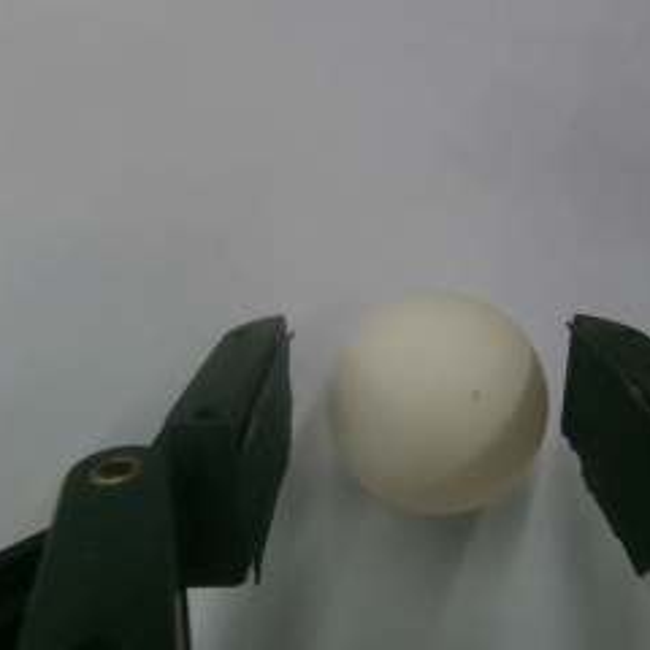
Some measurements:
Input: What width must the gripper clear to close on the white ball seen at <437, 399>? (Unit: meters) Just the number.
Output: 0.032
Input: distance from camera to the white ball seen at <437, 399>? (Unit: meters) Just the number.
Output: 0.078
